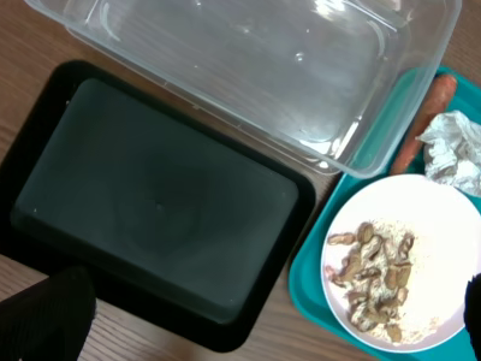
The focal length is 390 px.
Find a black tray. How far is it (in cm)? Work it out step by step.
Location: (131, 196)
Opposite edges: (14, 142), (276, 279)
Span in pixels = √((276 - 14)² + (279 - 142)²) = 296 px
True span ≈ 28.7 cm
Distance from the camera = focal length × true span / span in pixels = 390 × 28.7 / 296 = 37.8 cm
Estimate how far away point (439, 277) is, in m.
0.420
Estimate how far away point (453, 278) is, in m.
0.422
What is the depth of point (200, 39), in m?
0.398
